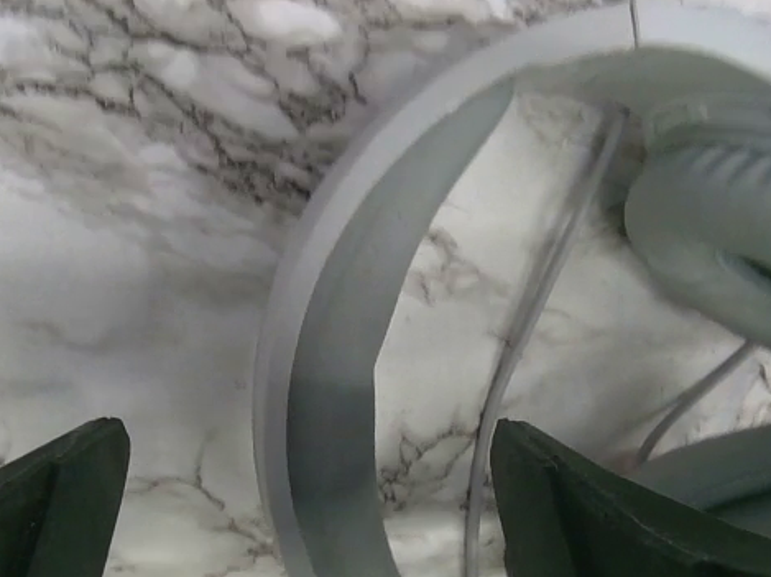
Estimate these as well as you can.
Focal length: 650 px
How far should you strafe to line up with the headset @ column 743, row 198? 9.6 centimeters to the right
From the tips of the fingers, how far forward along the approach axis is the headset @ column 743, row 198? 3.5 centimeters
